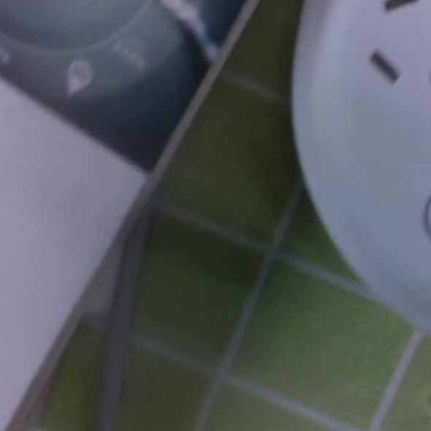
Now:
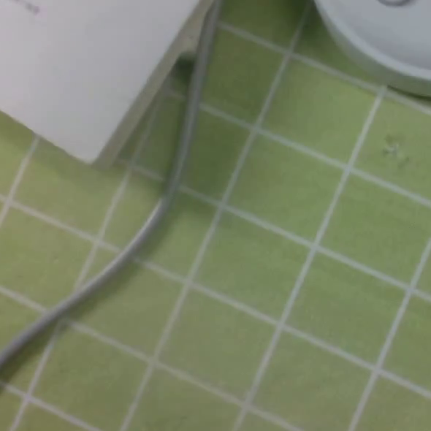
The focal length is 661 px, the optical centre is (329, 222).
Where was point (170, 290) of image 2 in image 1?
out of view
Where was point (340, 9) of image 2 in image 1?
[362, 244]
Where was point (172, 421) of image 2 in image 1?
out of view
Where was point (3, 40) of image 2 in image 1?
out of view
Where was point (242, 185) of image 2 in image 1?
out of view
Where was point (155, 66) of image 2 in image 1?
[30, 371]
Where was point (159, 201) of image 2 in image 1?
out of view
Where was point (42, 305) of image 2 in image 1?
out of view
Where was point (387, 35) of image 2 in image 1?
out of view
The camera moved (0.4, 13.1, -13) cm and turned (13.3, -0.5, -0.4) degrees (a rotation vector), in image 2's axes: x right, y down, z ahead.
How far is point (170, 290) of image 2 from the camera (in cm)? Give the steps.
In image 1: out of view, so can't triangulate
Depth ≈ 30.6 cm
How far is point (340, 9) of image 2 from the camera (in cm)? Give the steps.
In image 1: (362, 244)
Lens distortion: small
Without the rotation = (362, 244) rotated by (-13.3, 0.5, 0.4) degrees = (368, 402)
Parallax in y = 402 - 9 = 393 px
Pixels from centre = 402 - 222 = 180 px
Depth = (focal length * move down - pixels from centre * move ahead) / parallax = (661 * 13.1 - 180 * (-13)) / 393 = (8659.1 - (-2340)) / 393 = 10999.1 / 393 = 28.0 cm
